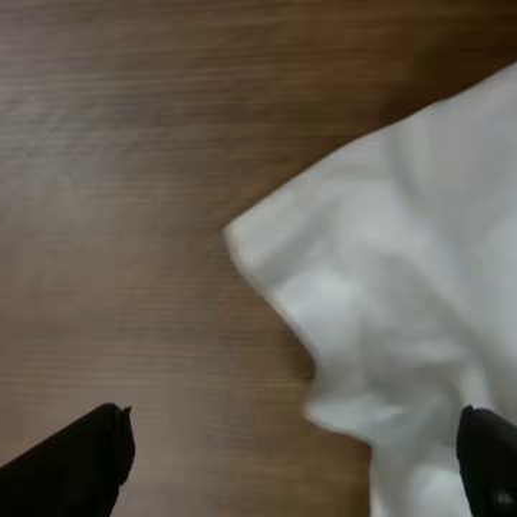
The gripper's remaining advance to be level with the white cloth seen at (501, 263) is 3.8 cm.
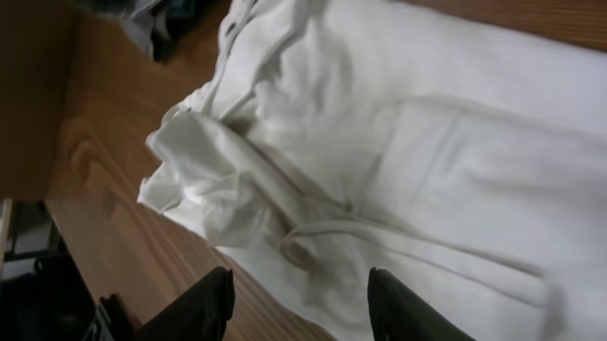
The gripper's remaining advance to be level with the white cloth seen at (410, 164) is 9.8 cm.
